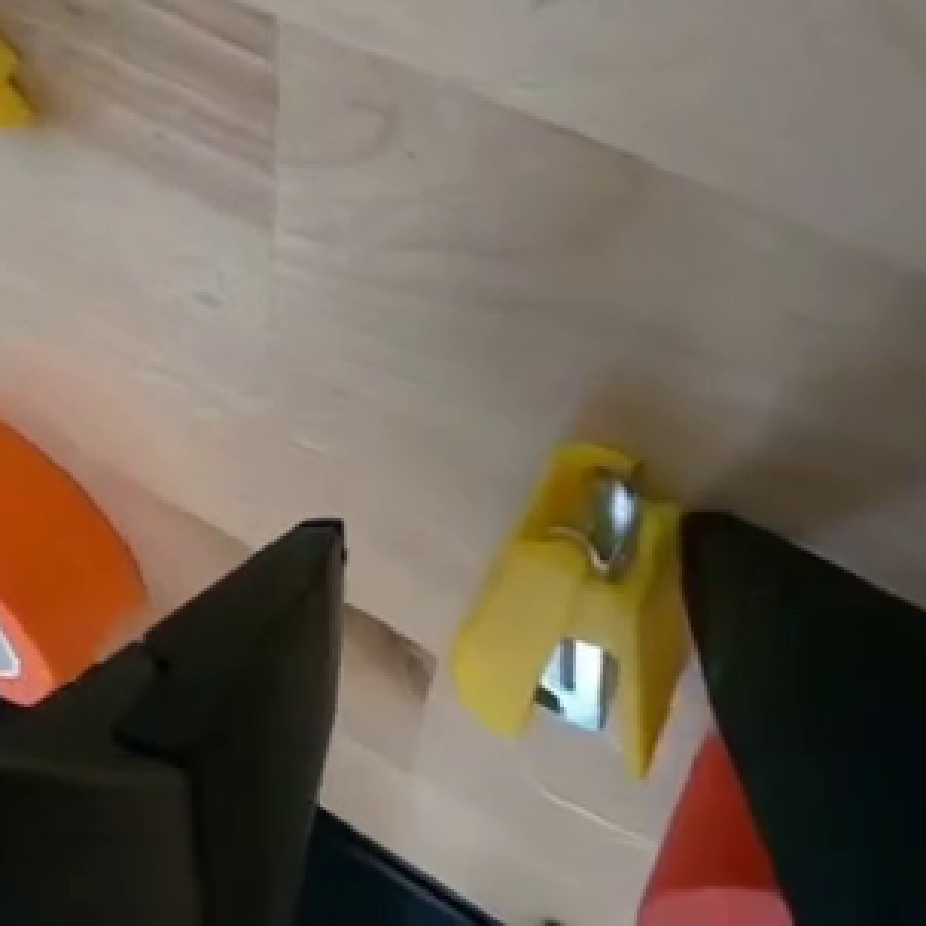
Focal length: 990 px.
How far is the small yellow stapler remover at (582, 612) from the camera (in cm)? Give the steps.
Real size ≈ 3.0 cm
Endpoints: (552, 710), (633, 454)
Size in the image = √((633 − 552)² + (710 − 454)²) = 269 px
Distance from the camera = focal length × real size / size in the image = 990 × 3.0 / 269 = 11.0 cm
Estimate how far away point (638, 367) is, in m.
0.10
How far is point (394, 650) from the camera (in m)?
0.16
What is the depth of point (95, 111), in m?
0.12
